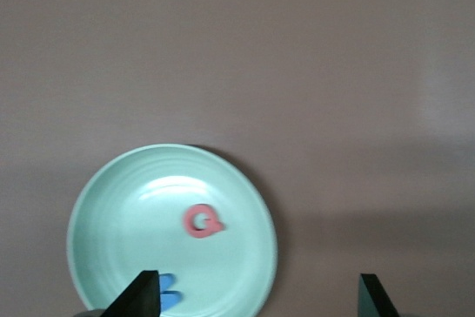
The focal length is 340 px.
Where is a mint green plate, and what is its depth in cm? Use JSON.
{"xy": [128, 227], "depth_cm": 34.0}
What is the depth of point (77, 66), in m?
0.344
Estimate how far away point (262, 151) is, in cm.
33.4
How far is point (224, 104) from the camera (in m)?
0.335
